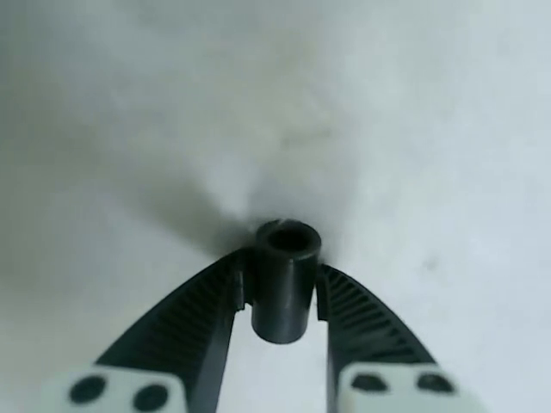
The z-distance from the camera to point <393, 169> is one hundred twenty-six millimetres.
Looking through the camera, point <57, 108> is about one hundred eighteen millimetres away.
From the lens, the black sleeve located at <286, 284> is about one hundred twenty-four millimetres away.
As far as I can tell, point <529, 175> is one hundred twenty-six millimetres from the camera.
